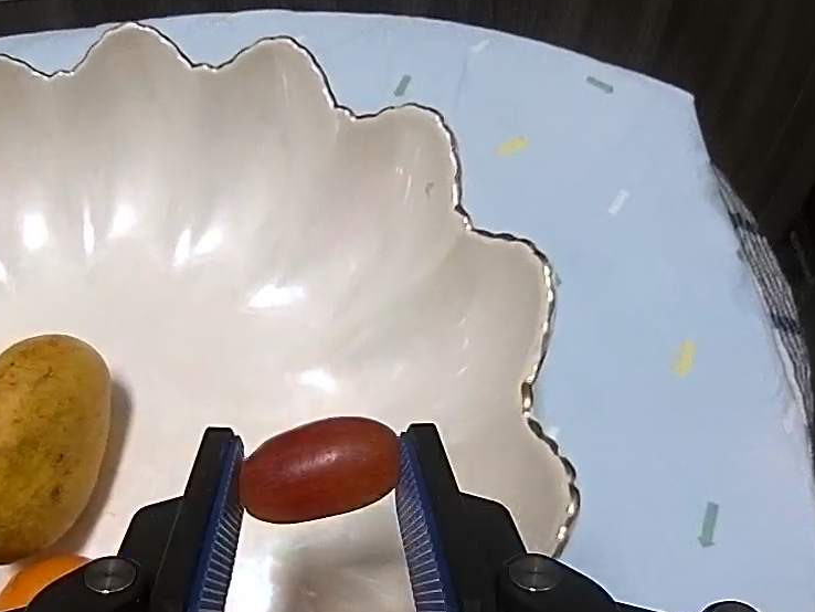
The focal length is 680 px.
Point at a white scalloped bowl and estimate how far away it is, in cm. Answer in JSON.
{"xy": [267, 261], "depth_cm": 24.2}
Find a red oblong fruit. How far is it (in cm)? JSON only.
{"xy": [329, 465], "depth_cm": 11.1}
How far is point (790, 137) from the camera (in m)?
0.583
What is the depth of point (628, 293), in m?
0.241
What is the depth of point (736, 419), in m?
0.204
